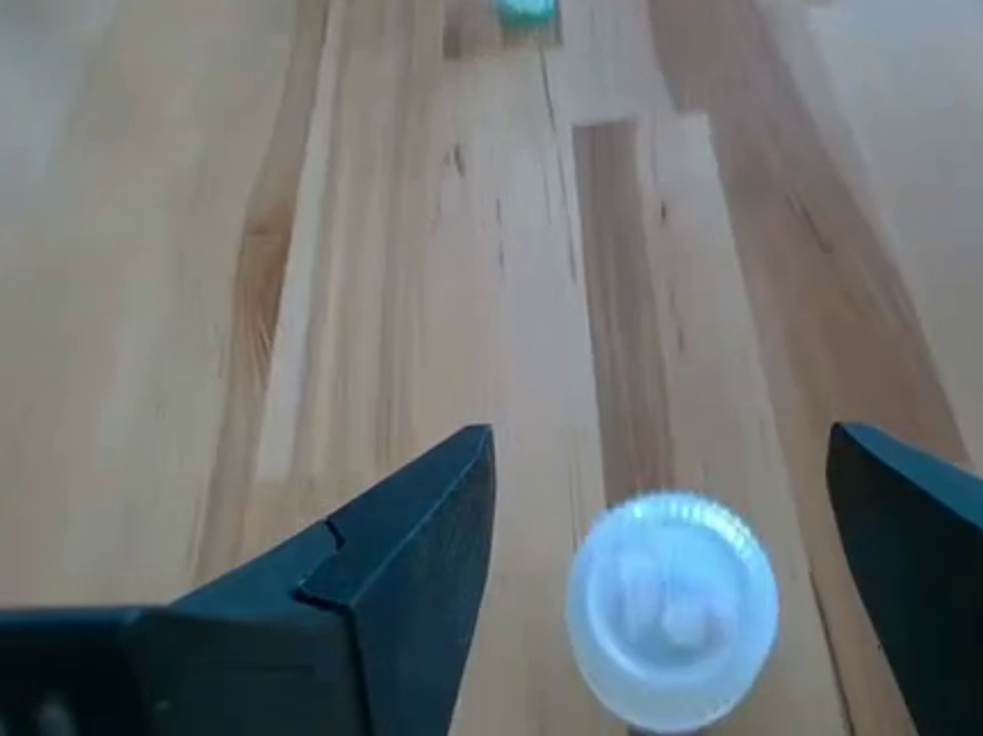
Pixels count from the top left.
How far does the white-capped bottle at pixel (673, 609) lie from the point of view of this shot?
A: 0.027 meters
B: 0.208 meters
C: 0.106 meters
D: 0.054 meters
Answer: C
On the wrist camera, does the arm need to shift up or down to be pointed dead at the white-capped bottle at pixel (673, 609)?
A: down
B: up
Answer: A
